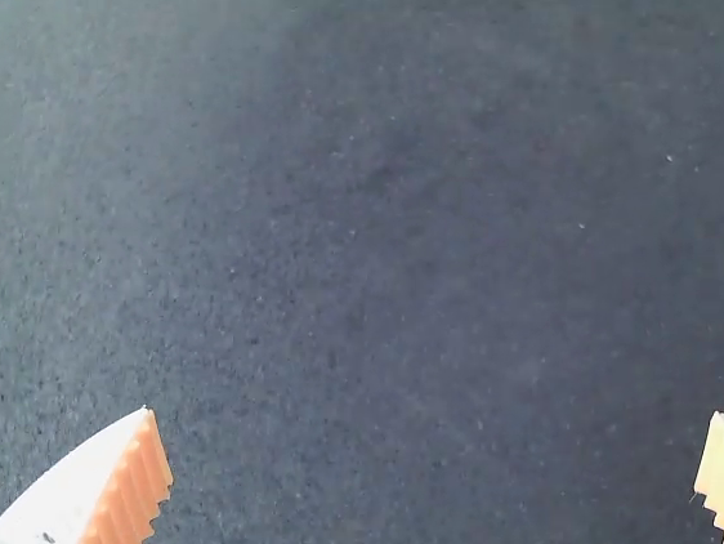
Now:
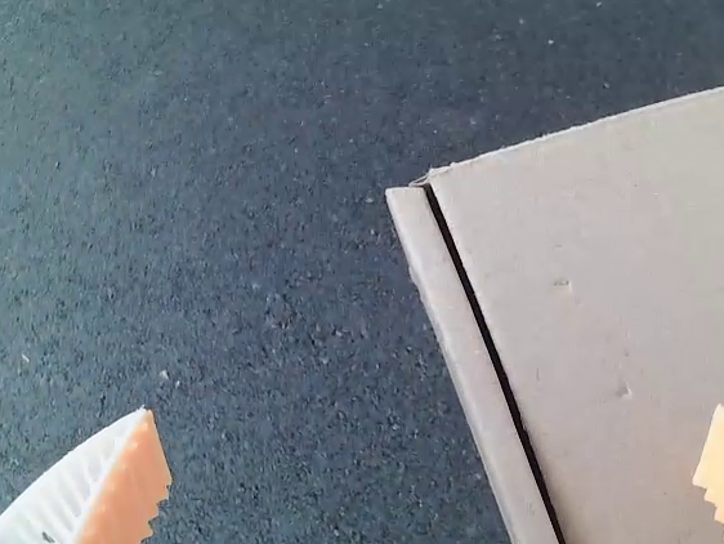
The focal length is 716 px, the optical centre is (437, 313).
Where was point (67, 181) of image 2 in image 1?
[449, 448]
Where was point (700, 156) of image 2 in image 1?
out of view
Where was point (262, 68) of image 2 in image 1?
[639, 386]
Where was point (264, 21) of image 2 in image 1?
[639, 336]
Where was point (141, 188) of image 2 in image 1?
[531, 476]
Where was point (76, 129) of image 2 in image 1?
[455, 397]
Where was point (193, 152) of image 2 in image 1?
[581, 454]
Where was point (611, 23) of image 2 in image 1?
out of view
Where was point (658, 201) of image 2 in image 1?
out of view
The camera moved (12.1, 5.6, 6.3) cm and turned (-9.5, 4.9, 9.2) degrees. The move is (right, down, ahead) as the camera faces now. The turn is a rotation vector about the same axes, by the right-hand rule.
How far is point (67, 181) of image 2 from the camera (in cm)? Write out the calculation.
In image 1: (449, 448)
Lens distortion: too large to triangulate
Estimated depth ≈ 22.4 cm
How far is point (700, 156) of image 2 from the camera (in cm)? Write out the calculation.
In image 1: out of view, so can't triangulate
Estimated depth ≈ 12.0 cm
